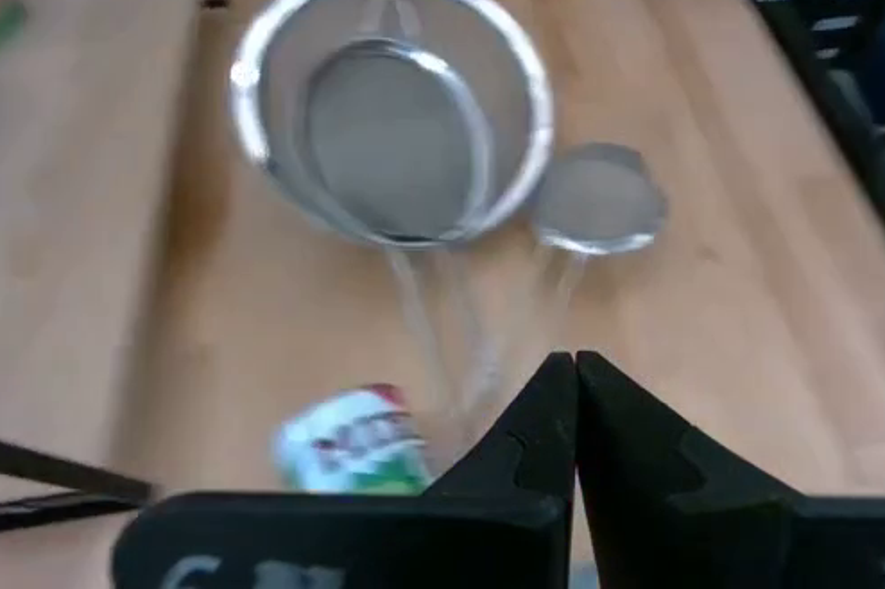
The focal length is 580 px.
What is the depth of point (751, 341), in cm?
33.7
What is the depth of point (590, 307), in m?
0.345
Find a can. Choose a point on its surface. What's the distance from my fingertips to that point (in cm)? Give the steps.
Where the fingertips would meet: at (569, 374), depth ≈ 11.0 cm
Can: at (350, 446), depth ≈ 24.1 cm
Ahead = object depth - fingertip depth = 24.1 - 11.0 = 13.1 cm
Right of the fingertips ≈ -7.9 cm
Down from the fingertips ≈ 5.3 cm
Total distance = √(ahead² + right² + down²) = √(13.1² + (-7.9)² + 5.3²) = 16.2 cm
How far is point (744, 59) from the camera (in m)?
0.460
